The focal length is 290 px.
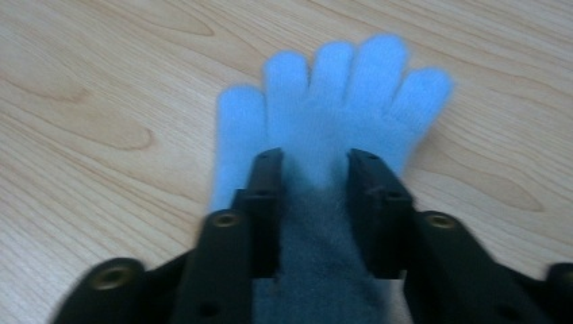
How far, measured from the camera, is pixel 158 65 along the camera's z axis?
0.140 m

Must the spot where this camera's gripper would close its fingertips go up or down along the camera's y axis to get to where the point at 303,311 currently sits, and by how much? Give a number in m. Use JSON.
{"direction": "down", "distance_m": 0.036}

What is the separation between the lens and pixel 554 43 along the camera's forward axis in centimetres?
14.9

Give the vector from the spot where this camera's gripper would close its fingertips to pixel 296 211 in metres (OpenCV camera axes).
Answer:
(-0.005, 0.009, -0.018)

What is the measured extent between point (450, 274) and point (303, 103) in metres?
0.077

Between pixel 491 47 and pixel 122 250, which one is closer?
pixel 122 250

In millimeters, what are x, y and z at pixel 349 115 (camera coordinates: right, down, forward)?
(24, -18, 111)

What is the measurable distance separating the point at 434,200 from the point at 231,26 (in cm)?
12.7

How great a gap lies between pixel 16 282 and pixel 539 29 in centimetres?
25.6

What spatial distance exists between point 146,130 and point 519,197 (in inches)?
6.08

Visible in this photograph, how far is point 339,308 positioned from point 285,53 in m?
0.098

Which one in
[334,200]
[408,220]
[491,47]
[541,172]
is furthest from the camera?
[491,47]

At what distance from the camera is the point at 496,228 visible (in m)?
0.109

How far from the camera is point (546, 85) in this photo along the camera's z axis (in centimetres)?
13.8

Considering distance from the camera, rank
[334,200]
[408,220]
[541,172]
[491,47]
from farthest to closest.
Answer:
1. [491,47]
2. [541,172]
3. [334,200]
4. [408,220]

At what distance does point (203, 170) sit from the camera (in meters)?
0.116

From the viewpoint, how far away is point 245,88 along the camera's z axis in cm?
11.6

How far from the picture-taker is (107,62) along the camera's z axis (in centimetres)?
14.0

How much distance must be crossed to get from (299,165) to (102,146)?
0.084 metres

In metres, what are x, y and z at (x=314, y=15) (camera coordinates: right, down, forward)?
(0.015, -0.078, 0.155)

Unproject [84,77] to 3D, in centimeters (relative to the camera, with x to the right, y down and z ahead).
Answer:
(-9.4, -3.9, 13.6)

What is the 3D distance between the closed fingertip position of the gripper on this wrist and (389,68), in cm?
5.4

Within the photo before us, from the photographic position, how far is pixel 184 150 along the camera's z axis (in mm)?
121

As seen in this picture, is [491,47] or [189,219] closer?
[189,219]

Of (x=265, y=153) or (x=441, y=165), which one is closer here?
(x=265, y=153)

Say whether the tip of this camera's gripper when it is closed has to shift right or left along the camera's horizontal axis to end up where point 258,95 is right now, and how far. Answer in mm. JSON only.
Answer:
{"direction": "left", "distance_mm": 19}

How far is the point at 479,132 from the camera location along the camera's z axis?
0.127 meters
